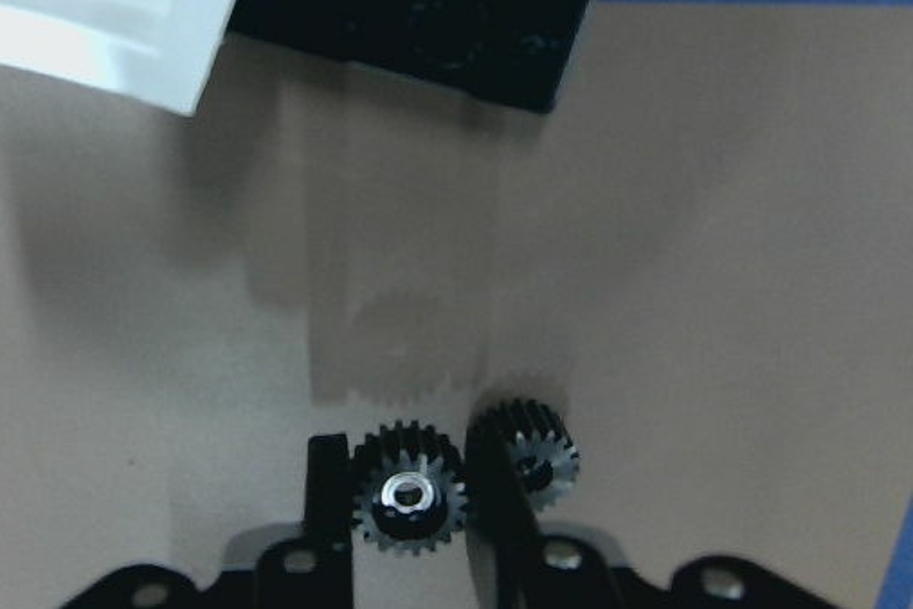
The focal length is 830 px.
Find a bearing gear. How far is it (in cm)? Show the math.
Position in the image: (411, 505)
Endpoints: (410, 424), (410, 552)
Apparent span = 552 - 424 = 128 px
Actual span ≈ 2.3 cm
Depth = focal length × actual span / apparent span = 830 × 2.3 / 128 = 14.9 cm
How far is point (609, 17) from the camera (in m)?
0.15
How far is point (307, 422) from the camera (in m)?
0.17
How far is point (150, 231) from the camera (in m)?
0.15
